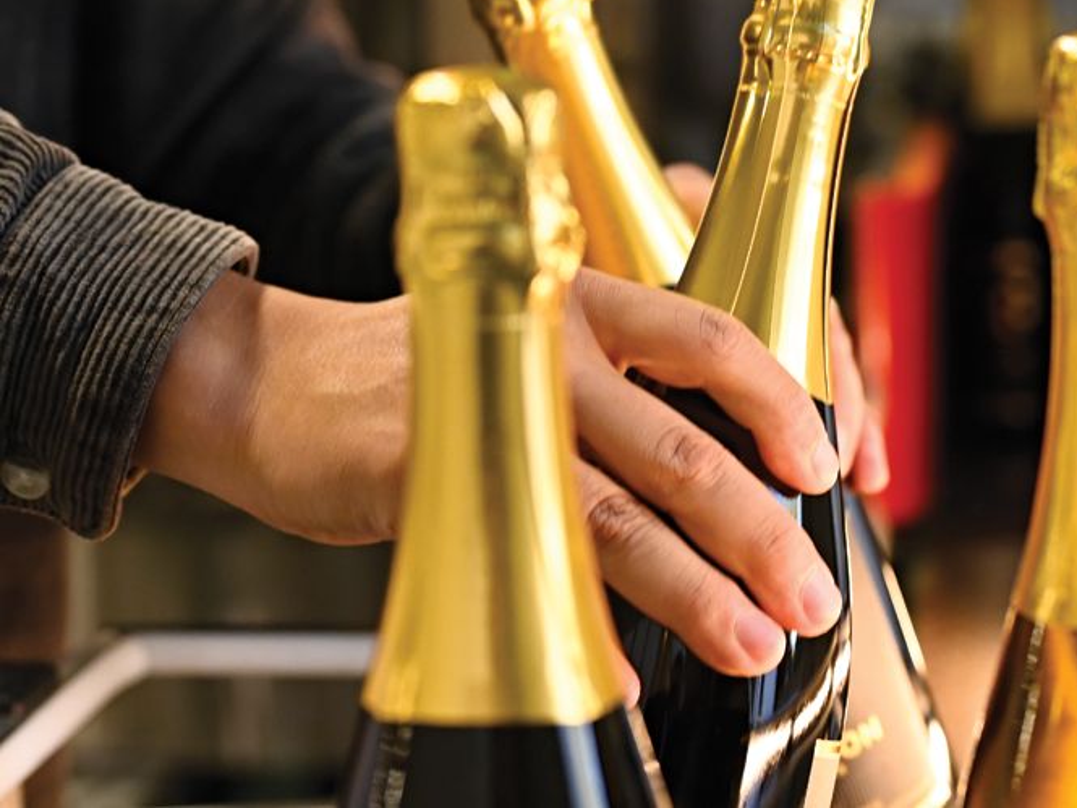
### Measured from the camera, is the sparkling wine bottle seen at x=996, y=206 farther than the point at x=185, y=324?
Yes

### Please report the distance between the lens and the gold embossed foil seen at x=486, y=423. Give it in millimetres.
~582 millimetres

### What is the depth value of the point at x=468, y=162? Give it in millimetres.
~574 millimetres

